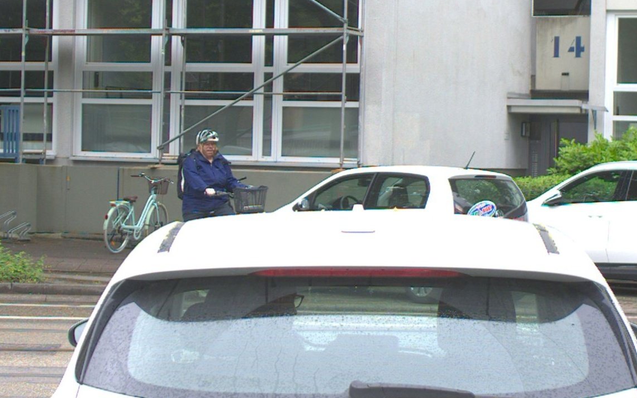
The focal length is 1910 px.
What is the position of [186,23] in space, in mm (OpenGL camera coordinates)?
(-2092, 2750, -30217)

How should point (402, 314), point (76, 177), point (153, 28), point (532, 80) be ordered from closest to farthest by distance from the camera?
point (402, 314) → point (76, 177) → point (153, 28) → point (532, 80)

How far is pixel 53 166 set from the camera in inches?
1210

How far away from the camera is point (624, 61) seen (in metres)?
35.4

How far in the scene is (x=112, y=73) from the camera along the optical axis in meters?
32.3

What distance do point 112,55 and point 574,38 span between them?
9.46 meters

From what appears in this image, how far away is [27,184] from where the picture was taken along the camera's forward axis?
30414 mm

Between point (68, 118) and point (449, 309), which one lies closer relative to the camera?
point (449, 309)

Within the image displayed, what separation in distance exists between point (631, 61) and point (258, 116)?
823 centimetres

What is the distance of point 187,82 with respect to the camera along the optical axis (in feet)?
102

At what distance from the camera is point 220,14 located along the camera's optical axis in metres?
36.2

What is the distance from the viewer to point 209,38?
35674mm

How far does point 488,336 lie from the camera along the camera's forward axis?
4.33 meters

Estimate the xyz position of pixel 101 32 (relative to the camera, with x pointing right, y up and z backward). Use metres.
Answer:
(-3.51, 2.68, -31.02)

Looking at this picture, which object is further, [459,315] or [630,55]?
[630,55]

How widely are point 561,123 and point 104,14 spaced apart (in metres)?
9.70

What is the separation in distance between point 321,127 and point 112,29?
3.69 meters

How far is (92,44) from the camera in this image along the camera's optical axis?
31809 millimetres

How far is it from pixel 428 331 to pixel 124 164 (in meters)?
26.2

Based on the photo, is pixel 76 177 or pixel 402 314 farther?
pixel 76 177

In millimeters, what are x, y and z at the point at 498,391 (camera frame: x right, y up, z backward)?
(383, -406, -4096)

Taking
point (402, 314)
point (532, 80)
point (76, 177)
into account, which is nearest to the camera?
point (402, 314)

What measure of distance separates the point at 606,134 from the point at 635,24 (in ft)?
6.88
